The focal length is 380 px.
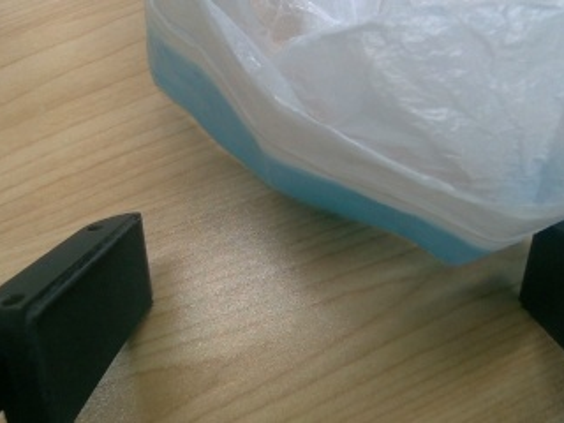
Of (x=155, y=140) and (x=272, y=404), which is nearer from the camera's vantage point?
(x=272, y=404)

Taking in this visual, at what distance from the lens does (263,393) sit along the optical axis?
0.330 ft

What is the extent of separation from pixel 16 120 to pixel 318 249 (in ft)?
0.37

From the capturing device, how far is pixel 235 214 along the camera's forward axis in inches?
4.72

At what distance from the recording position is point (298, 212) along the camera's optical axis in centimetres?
11.7

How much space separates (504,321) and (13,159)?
0.16 metres

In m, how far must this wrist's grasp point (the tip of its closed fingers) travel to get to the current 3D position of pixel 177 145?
0.06

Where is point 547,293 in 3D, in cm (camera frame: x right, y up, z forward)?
(5.8, -1.8, 8.0)

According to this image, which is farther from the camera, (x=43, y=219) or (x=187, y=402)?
(x=43, y=219)

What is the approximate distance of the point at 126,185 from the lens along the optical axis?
125mm

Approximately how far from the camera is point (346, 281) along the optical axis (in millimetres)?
110

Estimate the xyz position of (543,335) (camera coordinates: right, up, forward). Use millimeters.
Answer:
(65, -31, 91)

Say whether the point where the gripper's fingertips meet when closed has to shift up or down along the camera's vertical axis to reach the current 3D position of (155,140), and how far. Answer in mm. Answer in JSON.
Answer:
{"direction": "up", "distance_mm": 32}

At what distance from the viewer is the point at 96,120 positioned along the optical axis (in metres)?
0.14

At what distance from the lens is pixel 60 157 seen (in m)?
0.13

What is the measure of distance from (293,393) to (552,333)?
6.3 centimetres

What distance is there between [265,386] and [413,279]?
0.05m

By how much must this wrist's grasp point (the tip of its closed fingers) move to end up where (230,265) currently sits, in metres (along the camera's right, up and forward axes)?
(-0.030, -0.008, 0.001)

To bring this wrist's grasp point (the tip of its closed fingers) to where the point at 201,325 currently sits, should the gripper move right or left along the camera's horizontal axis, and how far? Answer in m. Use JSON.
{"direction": "left", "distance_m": 0.037}

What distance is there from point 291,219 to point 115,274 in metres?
0.06

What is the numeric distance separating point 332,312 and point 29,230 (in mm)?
96

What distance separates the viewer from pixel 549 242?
0.255 feet

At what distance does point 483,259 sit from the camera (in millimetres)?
96

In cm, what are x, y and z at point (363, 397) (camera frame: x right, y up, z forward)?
(2.2, -4.9, 9.9)

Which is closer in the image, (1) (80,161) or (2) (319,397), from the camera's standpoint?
(2) (319,397)
